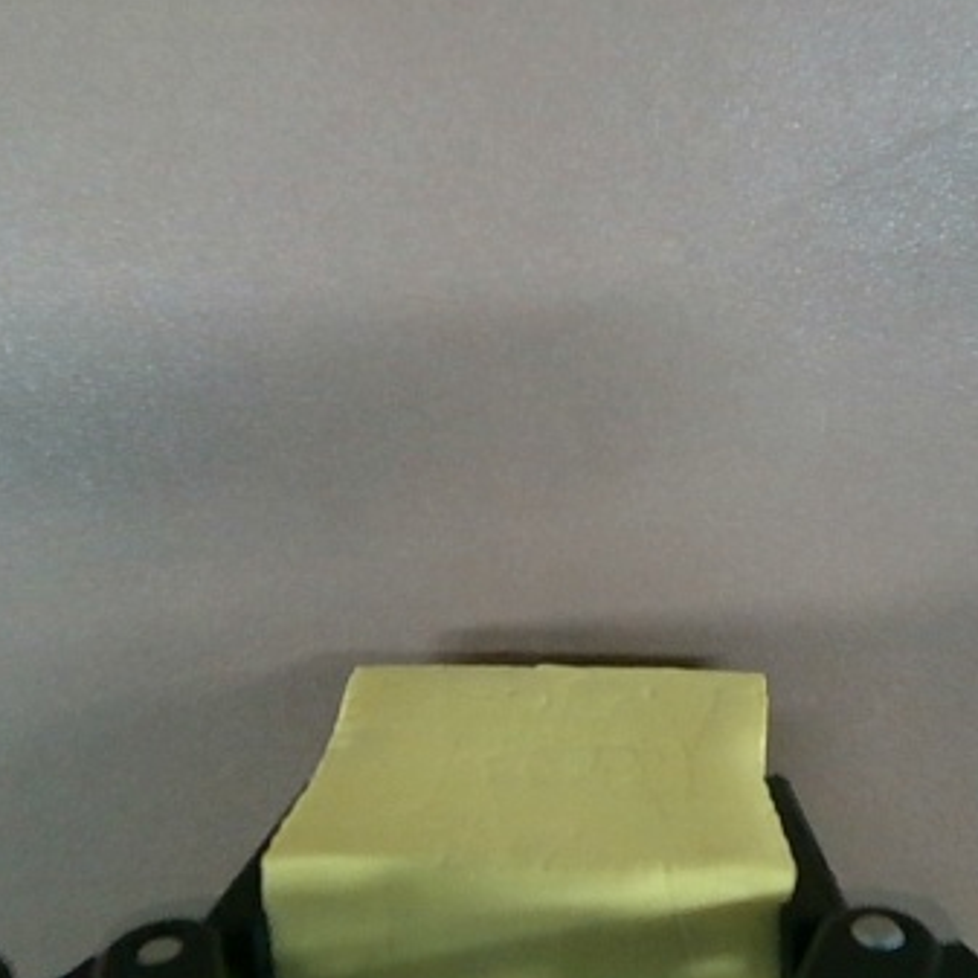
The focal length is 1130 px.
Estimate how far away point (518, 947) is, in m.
0.120
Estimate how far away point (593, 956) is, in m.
0.120
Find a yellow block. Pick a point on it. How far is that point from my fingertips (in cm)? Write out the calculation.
Where the fingertips would meet: pixel (547, 819), depth ~ 16.4 cm
Yellow block: pixel (529, 877), depth ~ 12.0 cm
Forward = object depth - fingertip depth = 12.0 - 16.4 = -4.4 cm
Right of the fingertips ~ 0.1 cm
Down from the fingertips ~ -1.0 cm
Total distance = sqrt(forward**2 + right**2 + down**2) = sqrt((-4.4)**2 + 0.1**2 + (-1.0)**2) = 4.5 cm
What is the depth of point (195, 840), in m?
0.197
